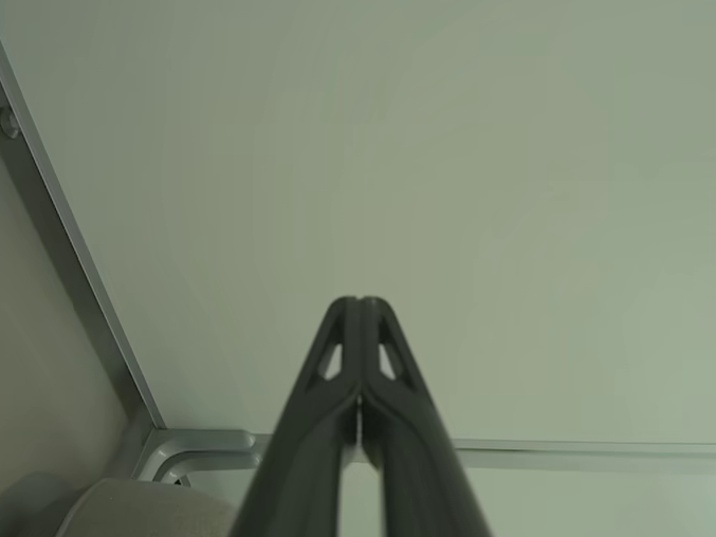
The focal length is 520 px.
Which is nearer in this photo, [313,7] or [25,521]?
[313,7]

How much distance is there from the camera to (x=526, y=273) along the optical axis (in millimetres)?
657

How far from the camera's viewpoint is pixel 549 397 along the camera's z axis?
2.574 ft

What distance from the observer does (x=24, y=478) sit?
0.660 metres

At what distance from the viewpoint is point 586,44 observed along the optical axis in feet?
1.637

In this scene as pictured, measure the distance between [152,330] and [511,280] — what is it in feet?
1.687

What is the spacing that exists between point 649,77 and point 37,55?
0.632 m

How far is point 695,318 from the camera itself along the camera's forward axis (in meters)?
0.669

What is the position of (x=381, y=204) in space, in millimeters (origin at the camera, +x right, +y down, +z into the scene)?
(29, -77, 617)

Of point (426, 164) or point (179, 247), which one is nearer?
point (426, 164)

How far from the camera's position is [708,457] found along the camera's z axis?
0.828m

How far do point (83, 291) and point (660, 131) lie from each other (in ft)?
2.656

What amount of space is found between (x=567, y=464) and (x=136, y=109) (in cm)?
82.1

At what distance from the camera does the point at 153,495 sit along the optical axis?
63.6 cm

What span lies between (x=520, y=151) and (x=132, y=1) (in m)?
0.428

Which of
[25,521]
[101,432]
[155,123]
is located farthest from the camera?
[101,432]

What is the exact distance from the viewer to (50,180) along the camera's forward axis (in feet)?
2.057

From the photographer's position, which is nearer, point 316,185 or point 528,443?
point 316,185

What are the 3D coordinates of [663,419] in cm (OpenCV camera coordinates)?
(47.2, 23.2, 79.2)

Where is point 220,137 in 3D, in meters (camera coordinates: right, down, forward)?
(-0.154, -0.149, 0.584)

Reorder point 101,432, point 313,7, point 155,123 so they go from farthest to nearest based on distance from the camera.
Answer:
1. point 101,432
2. point 155,123
3. point 313,7

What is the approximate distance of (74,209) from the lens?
2.127 feet

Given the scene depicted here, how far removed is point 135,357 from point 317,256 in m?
0.357
